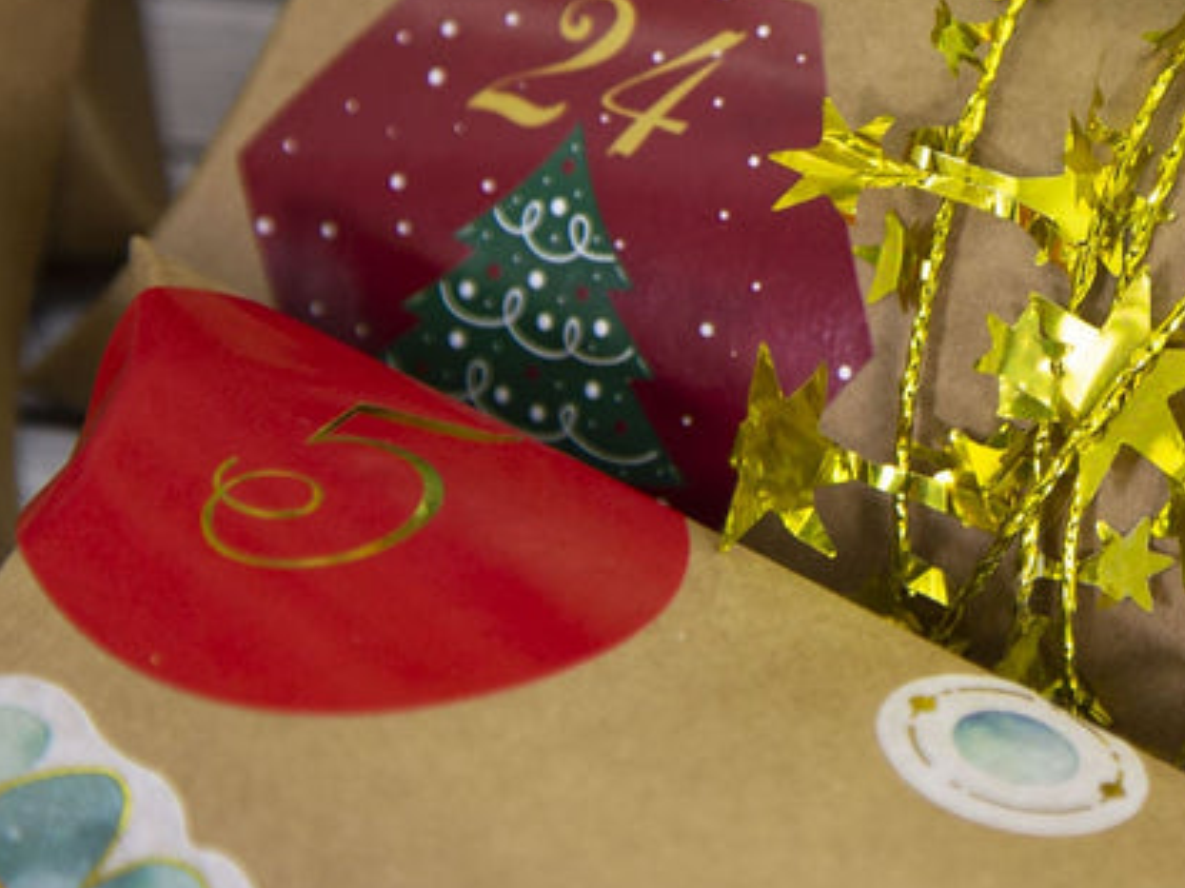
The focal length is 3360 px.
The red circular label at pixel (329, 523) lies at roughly 232 millimetres from the camera.
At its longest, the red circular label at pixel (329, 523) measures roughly 42 millimetres.
